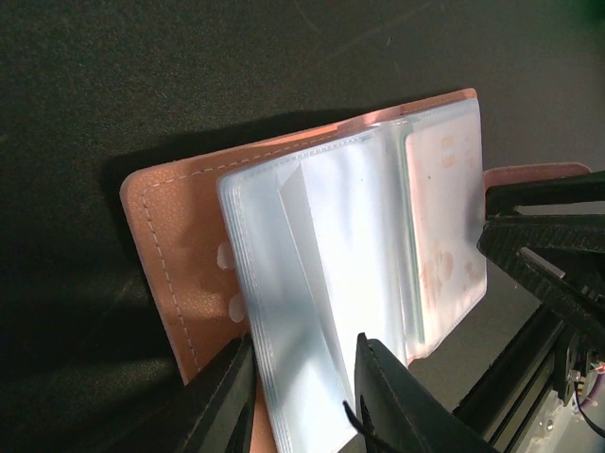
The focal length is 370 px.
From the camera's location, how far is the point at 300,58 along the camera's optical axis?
10.2 centimetres

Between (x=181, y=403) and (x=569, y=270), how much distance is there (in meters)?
0.192

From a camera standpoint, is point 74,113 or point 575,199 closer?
point 74,113

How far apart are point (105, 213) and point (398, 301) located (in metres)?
0.096

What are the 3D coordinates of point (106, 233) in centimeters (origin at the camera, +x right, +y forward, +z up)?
(-4.0, 7.5, -0.1)

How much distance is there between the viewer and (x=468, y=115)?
0.150 metres

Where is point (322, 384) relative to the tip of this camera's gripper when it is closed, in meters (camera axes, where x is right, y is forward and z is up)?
(0.005, 0.012, -0.012)

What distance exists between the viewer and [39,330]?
2.71 inches

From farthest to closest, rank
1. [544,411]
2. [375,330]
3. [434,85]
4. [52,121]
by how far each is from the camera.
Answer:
[544,411] → [434,85] → [375,330] → [52,121]

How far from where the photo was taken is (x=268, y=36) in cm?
9.5

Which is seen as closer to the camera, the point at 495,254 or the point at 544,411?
the point at 495,254

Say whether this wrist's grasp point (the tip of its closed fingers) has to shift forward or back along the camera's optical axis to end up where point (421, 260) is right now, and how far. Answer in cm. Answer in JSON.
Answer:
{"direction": "forward", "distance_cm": 4.1}

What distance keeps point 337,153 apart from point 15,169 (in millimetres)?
70

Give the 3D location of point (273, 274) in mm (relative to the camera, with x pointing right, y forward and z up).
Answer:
(-7, 90, -11)

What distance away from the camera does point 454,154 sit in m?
0.145

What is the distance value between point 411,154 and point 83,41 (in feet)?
0.314

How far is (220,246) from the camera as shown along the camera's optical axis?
0.279 ft

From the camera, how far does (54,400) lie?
7.2cm

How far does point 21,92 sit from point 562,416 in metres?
0.460

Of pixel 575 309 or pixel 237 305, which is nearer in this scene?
pixel 237 305

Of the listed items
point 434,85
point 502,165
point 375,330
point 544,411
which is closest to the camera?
point 375,330

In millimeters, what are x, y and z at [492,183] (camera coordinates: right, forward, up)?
(93, 183, 23)

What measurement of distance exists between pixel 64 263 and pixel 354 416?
0.314 feet

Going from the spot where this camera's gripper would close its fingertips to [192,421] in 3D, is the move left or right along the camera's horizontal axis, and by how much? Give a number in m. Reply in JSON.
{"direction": "left", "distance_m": 0.017}

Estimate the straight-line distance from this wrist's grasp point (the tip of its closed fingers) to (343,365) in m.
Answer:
0.022

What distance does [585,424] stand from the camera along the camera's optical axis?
43.5 centimetres

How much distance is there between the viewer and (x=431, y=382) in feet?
0.584
